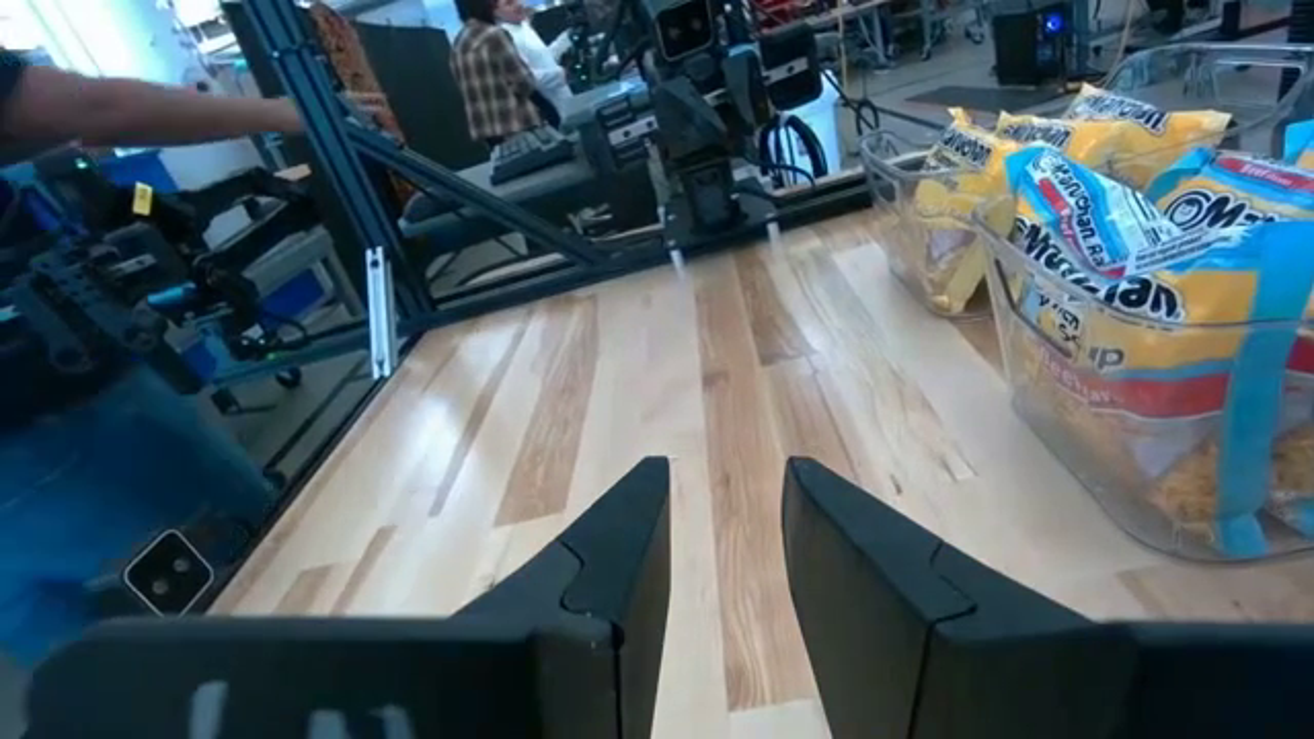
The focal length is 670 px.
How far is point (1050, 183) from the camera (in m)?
0.311
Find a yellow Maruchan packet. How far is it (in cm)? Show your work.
Pixel: (959, 183)
Opposite edges: (931, 298), (977, 128)
Apparent span = sqrt((977 - 931)^2 + (298 - 128)^2) = 176 px
Physical span ≈ 11.6 cm
Distance = focal length * physical span / apparent span = 670 * 11.6 / 176 = 44.2 cm
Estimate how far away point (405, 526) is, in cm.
39.8
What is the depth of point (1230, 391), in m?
0.231
